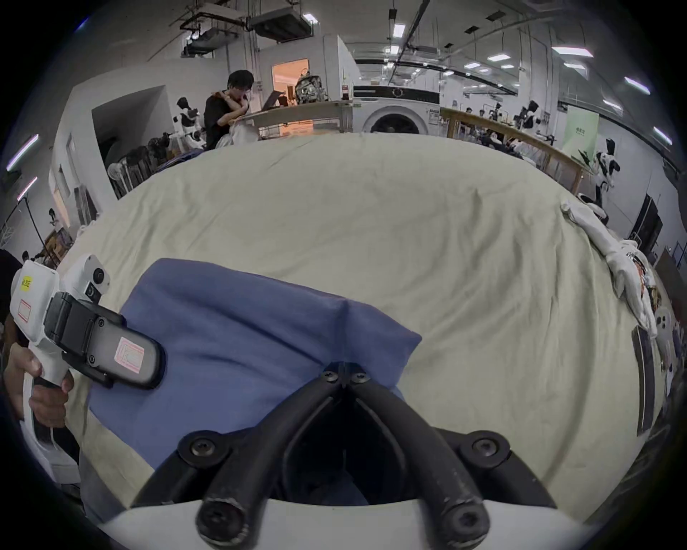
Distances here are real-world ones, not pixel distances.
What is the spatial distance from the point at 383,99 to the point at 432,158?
1.036m

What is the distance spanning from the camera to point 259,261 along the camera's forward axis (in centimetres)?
18.6

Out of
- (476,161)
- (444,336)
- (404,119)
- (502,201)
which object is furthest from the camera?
(404,119)

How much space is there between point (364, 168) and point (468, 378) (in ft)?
1.163

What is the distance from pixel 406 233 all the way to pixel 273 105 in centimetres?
192.3

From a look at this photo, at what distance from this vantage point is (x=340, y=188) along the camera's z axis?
0.282 m

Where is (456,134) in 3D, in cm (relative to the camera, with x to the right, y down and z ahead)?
(85.7, -107.2, 115.1)

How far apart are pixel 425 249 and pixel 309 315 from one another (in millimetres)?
126

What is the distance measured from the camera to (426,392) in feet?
0.362

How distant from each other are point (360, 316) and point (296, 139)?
742 mm

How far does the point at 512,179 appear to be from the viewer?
340 millimetres

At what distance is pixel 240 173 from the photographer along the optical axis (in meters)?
0.382

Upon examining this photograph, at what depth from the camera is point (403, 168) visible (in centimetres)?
34.1

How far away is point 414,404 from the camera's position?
0.350 feet

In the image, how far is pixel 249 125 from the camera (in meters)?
1.234

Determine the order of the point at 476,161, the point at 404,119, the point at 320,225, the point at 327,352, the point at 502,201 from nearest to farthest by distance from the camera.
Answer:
the point at 327,352 → the point at 320,225 → the point at 502,201 → the point at 476,161 → the point at 404,119

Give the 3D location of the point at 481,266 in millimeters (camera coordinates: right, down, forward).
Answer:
(134, -9, 169)

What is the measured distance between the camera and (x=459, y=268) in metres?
0.169

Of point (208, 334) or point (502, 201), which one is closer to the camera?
point (208, 334)

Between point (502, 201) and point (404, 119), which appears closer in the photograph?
point (502, 201)

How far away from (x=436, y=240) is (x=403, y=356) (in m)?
0.121

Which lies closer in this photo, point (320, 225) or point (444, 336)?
point (444, 336)

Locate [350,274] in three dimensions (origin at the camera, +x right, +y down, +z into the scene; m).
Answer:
(0.006, -0.001, 0.171)
